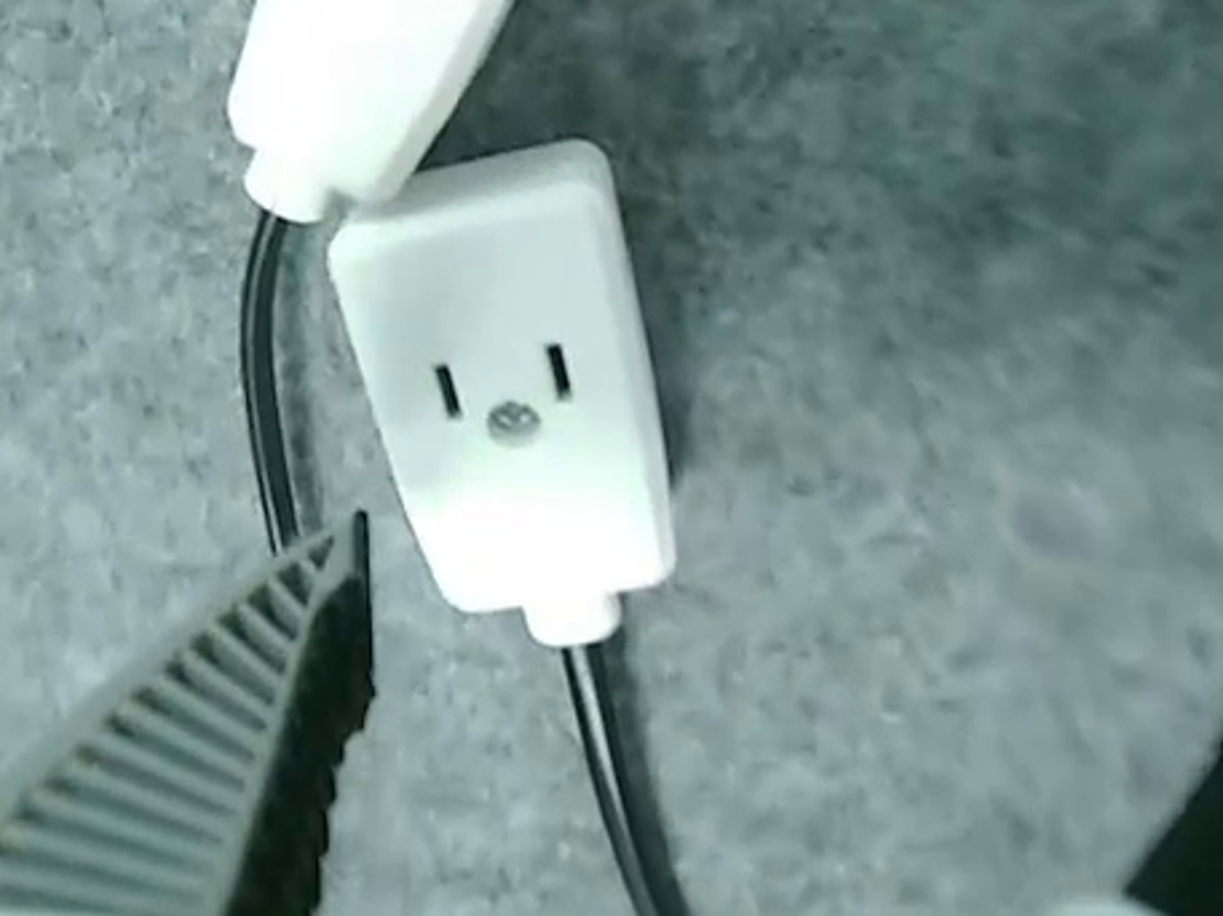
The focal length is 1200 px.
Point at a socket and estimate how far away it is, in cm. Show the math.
Position in the image: (509, 381)
Edge pixels: (381, 435), (652, 374)
Size in pixels = √((652 − 381)² + (435 − 374)²) = 278 px
Real size ≈ 3.0 cm
Depth = focal length × real size ÷ size in pixels = 1200 × 3.0 ÷ 278 = 12.9 cm
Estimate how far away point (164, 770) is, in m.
0.089
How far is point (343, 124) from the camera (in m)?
0.113
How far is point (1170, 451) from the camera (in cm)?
14.2
